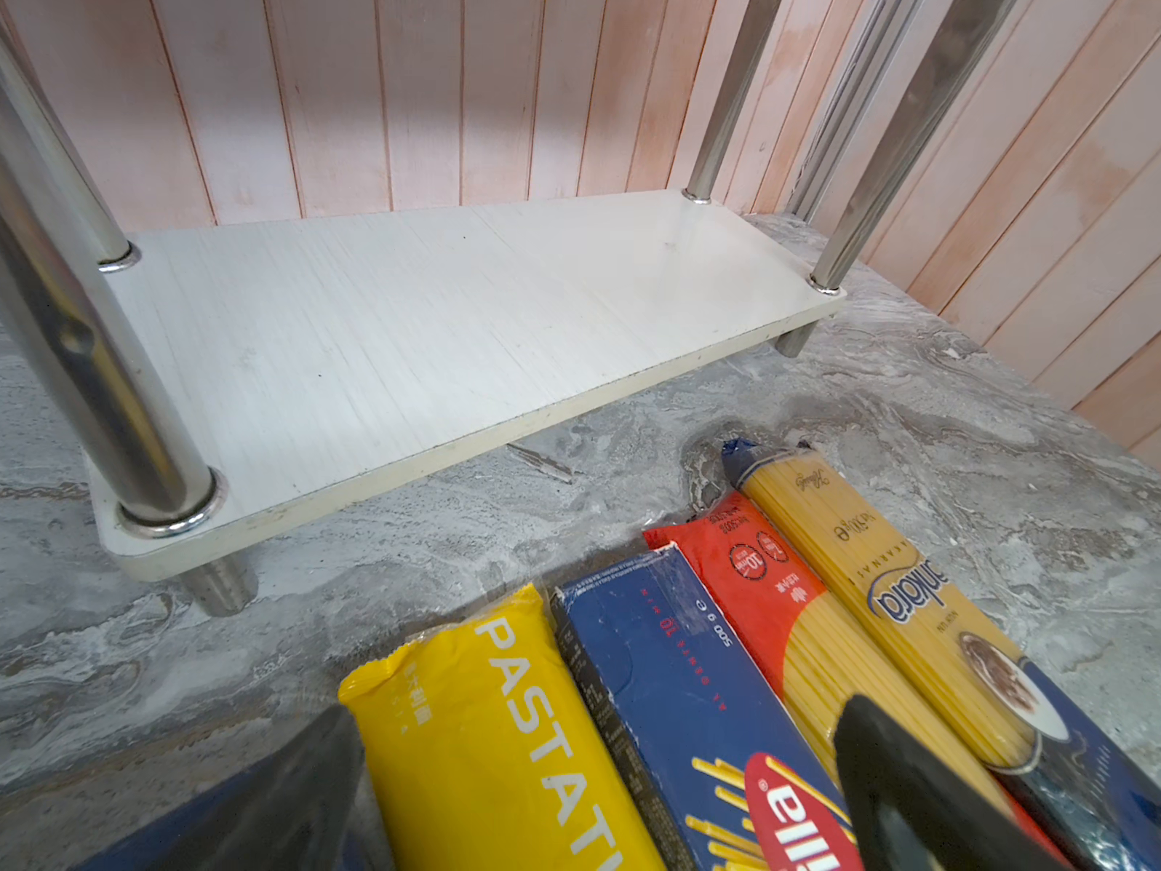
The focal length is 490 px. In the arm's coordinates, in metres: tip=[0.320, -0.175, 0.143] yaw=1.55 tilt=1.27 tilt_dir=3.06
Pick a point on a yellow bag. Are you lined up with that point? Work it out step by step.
Yellow bag: at (496, 781)
Spot straight below the gripper: (534, 835)
Gap right in the image ~ -0.014 m
Gap up in the image ~ 0.014 m
Image right, in the arm's axes = (cos(yaw), sin(yaw)) = (cos(1.55), sin(1.55)) = (0.021, 1.000)
Image up, in the arm's axes = (-sin(yaw), cos(yaw)) = (-1.000, 0.021)
Move = gap right * image right + gap up * image up = -0.014 * (0.021, 1.000) + 0.014 * (-1.000, 0.021) = (-0.014, -0.014) m
Target = tip + move = (0.320, -0.175) + (-0.014, -0.014) = (0.306, -0.189) m
Distance to move = sqrt((-0.014)**2 + (-0.014)**2) = 0.01980 m
Lined up (within 0.02 m)? 0.01980 < 0.02, so yes
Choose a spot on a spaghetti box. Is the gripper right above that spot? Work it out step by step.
Spaghetti box: at (734, 790)
Spot straight below the gripper: (534, 835)
Gap right in the image ~ 0.072 m
Gap up in the image ~ 0.012 m
Image right, in the arm's axes = (cos(yaw), sin(yaw)) = (cos(1.55), sin(1.55)) = (0.021, 1.000)
Image up, in the arm's axes = (-sin(yaw), cos(yaw)) = (-1.000, 0.021)
Move = gap right * image right + gap up * image up = 0.072 * (0.021, 1.000) + 0.012 * (-1.000, 0.021) = (-0.010, 0.072) m
Target = tip + move = (0.320, -0.175) + (-0.010, 0.072) = (0.310, -0.103) m
Distance to move = sqrt((-0.010)**2 + 0.072**2) = 0.073 m
Lined up (within 0.02 m)? 0.073 >= 0.02, so no
